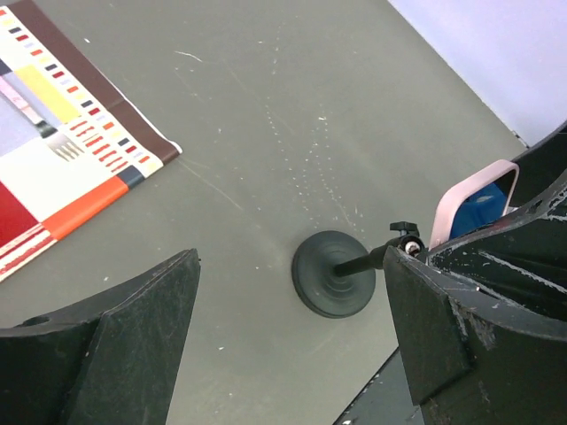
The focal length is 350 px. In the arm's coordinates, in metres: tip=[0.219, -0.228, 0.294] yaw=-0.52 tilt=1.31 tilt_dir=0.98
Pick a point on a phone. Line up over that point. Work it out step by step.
Phone: at (475, 203)
Spot straight below the gripper: (227, 326)
Gap right in the picture: about 0.154 m
Gap up in the picture: about 0.069 m
Picture right, in the arm's axes = (cos(yaw), sin(yaw)) = (cos(-0.52), sin(-0.52)) = (0.868, -0.497)
Picture up, in the arm's axes = (-sin(yaw), cos(yaw)) = (0.497, 0.868)
Move = gap right * picture right + gap up * picture up = 0.154 * (0.868, -0.497) + 0.069 * (0.497, 0.868) = (0.168, -0.017) m
Goal = tip + move = (0.219, -0.228) + (0.168, -0.017) = (0.387, -0.245) m
Length of the move = sqrt(0.168^2 + (-0.017)^2) = 0.169 m
Lined up before moving (within 0.02 m)? 0.169 >= 0.02, so no
